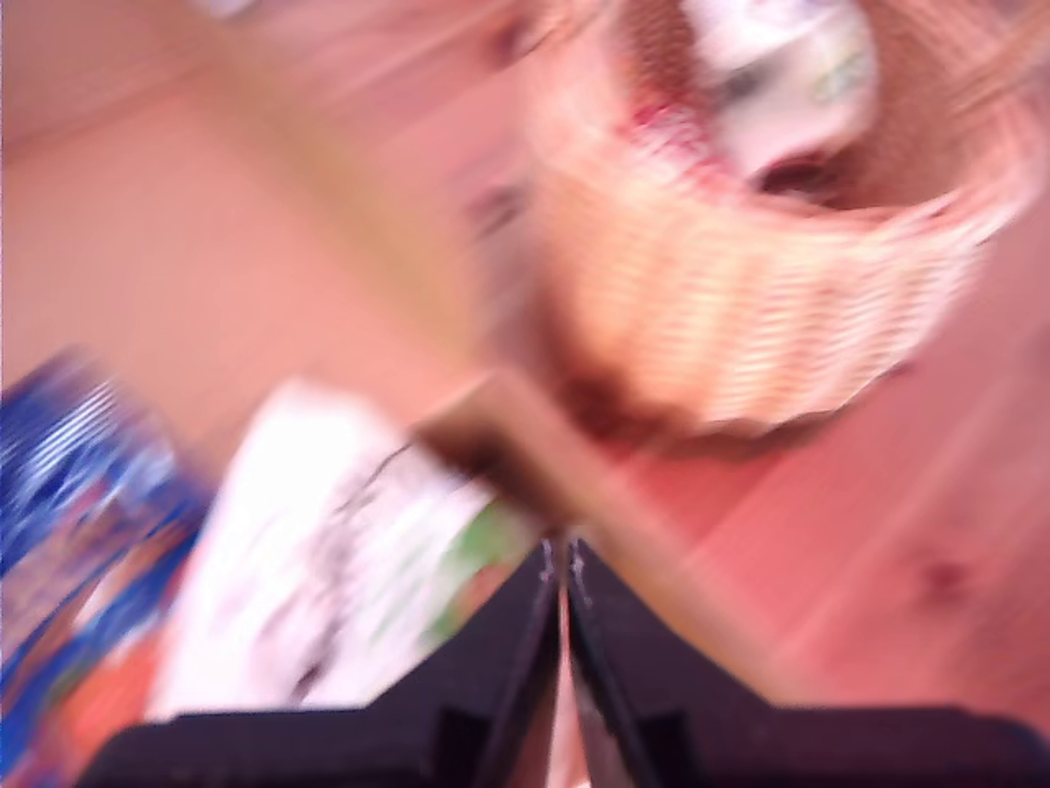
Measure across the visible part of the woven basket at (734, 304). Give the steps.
True size ≈ 16.8 cm
Opposite edges: (537, 216), (1011, 216)
Size in pixels = 1011 - 537 = 474 px
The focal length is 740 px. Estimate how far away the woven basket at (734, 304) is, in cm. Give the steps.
Distance = focal length · true size / size in pixels = 740 · 16.8 / 474 = 26.2 cm
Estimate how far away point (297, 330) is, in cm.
27.6
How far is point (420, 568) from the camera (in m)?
0.229
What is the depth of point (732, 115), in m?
0.312
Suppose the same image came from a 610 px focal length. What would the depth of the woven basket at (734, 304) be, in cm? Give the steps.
Distance = focal length · true size / size in pixels = 610 · 16.8 / 474 = 21.6 cm
